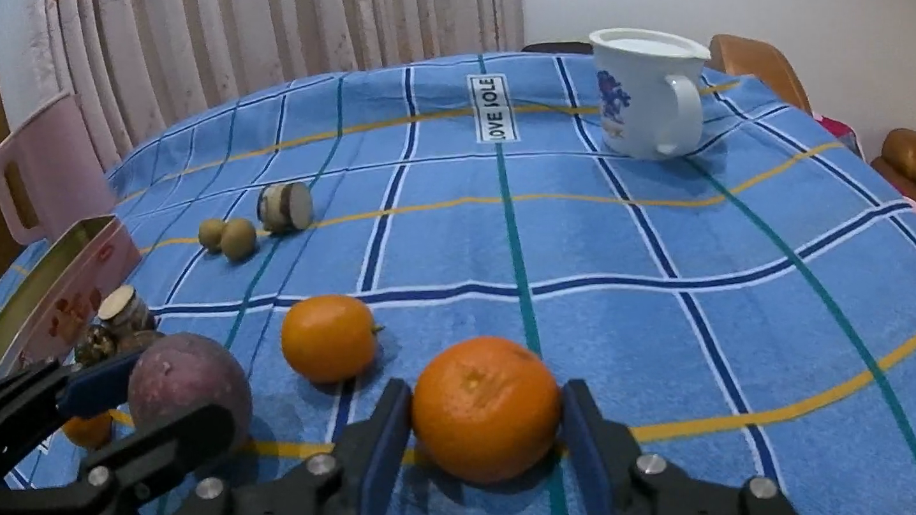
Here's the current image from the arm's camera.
Can I get the width of the orange at pixel [486, 412]? [centimetres] Answer: ~4.4 centimeters.
Guess how far the orange at pixel [486, 412] is from the lens. [centimetres] Answer: ~10.2 centimeters.
